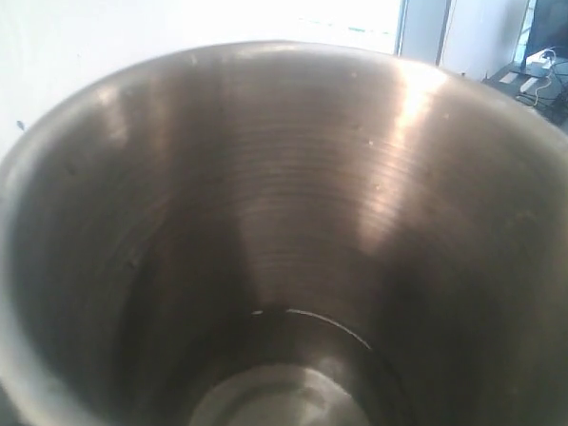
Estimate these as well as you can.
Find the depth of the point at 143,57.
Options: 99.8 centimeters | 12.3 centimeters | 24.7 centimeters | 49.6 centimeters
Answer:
49.6 centimeters
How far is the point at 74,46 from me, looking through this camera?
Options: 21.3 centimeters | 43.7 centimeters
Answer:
43.7 centimeters
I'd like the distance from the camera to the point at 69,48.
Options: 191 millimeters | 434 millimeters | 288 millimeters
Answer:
434 millimeters
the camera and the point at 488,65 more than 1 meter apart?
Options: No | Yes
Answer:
Yes
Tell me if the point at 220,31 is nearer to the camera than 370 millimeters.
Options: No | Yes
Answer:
No
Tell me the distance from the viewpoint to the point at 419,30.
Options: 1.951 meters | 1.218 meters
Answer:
1.951 meters
